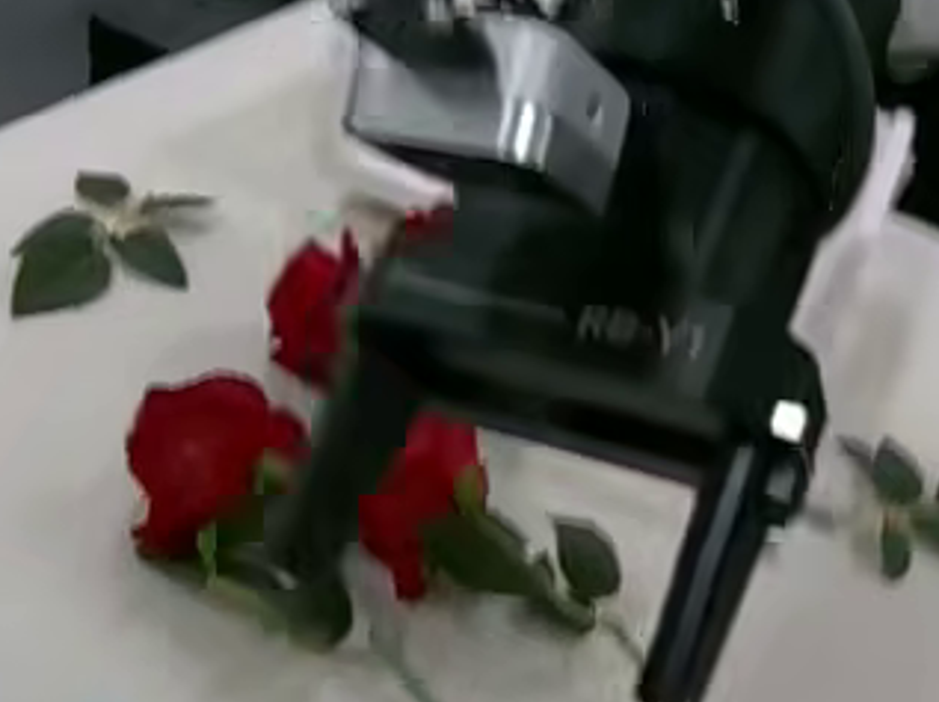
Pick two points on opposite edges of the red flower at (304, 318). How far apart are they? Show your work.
Physical span ≈ 7.0 cm
Edge pixels: (290, 370), (325, 247)
Span in the image = √((325 − 290)² + (370 − 247)²) = 128 px
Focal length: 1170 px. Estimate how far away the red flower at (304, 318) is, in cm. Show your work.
Distance = focal length × physical span / span in the image = 1170 × 7.0 / 128 = 64.0 cm
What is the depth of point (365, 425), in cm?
29.5
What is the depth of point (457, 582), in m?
0.542
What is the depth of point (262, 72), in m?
0.920
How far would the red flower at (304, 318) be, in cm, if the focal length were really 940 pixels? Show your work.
Distance = focal length × physical span / span in the image = 940 × 7.0 / 128 = 51.4 cm
